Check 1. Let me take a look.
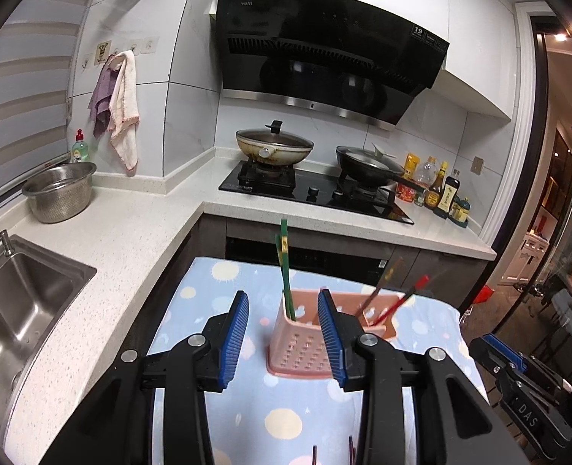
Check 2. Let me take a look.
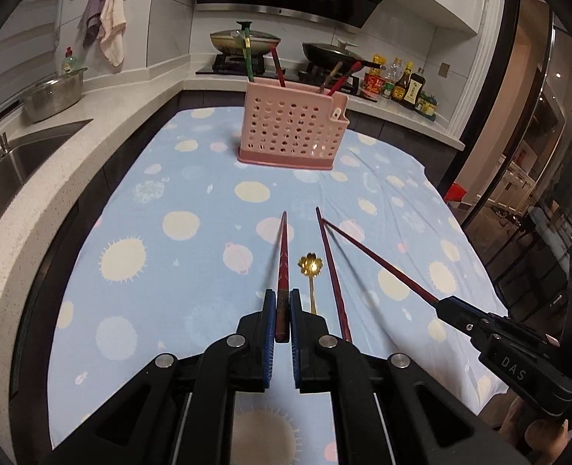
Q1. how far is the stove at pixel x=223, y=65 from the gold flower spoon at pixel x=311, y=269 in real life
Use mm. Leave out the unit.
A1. 970

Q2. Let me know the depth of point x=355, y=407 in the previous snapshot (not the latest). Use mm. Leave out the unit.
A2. 283

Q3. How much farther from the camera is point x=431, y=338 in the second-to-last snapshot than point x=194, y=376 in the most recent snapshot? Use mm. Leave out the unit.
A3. 366

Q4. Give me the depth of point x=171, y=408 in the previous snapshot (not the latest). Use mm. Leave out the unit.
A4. 44

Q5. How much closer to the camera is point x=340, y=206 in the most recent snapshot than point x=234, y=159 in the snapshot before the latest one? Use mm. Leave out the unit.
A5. 806

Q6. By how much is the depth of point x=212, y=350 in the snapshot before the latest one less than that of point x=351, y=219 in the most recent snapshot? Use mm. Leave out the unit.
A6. 275

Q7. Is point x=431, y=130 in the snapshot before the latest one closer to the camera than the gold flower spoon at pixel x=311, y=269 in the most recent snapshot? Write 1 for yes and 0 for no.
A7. 0

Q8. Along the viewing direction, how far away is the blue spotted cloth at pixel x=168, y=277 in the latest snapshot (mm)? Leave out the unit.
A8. 223

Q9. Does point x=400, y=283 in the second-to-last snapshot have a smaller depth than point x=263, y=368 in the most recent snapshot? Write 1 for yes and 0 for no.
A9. 0

